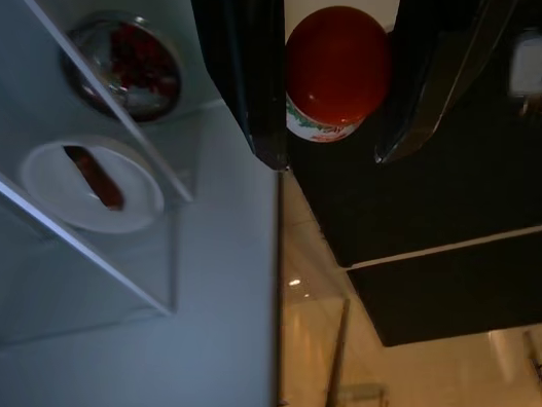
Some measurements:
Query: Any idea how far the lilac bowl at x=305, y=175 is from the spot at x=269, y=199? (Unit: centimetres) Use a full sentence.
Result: I can't tell, because I don't see any lilac bowl.
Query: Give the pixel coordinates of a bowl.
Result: x=123, y=54
